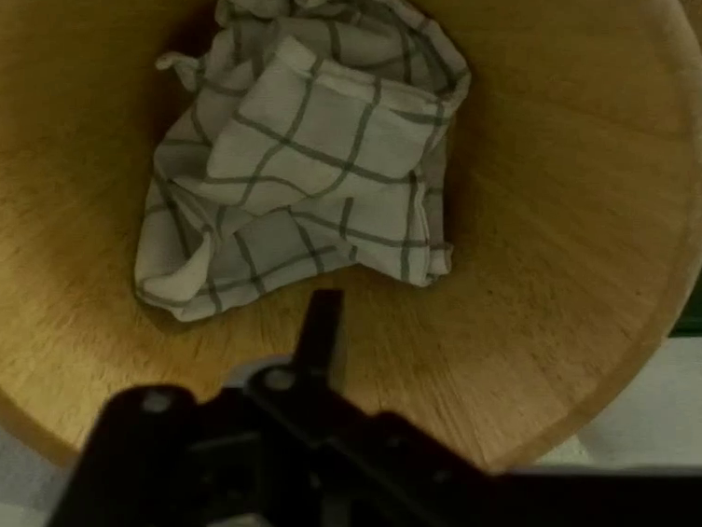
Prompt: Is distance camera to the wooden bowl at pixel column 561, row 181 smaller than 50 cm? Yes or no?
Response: yes

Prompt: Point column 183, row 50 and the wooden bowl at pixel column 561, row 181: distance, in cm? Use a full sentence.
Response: distance from point column 183, row 50 to the wooden bowl at pixel column 561, row 181 is roughly 20 cm

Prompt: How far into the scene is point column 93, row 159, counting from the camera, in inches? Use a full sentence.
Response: Point column 93, row 159 is at a depth of 13 in.

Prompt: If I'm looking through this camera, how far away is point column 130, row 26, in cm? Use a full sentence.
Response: The camera is separated from point column 130, row 26 by 29 cm.

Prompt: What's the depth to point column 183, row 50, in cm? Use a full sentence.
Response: In camera coordinates, point column 183, row 50 has a depth of 34 cm.

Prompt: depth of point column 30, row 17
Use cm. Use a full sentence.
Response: Point column 30, row 17 appears at a camera distance of 23 cm.

